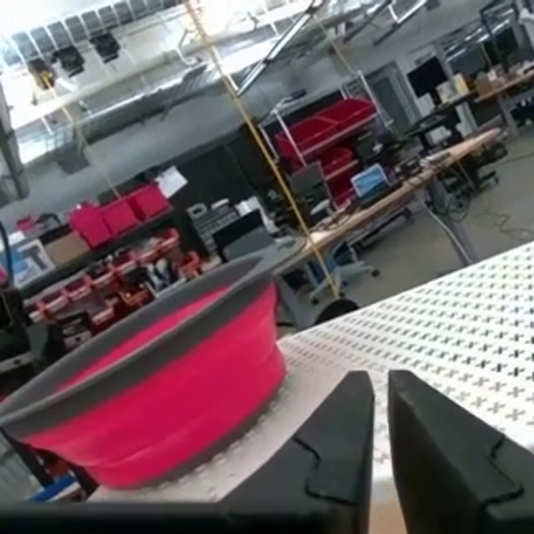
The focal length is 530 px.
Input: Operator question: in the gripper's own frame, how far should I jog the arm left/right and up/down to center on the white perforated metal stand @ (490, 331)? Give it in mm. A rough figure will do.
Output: Right: 76 millimeters, down: 58 millimeters.
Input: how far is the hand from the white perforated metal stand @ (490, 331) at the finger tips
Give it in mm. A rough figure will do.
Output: 186 millimeters.
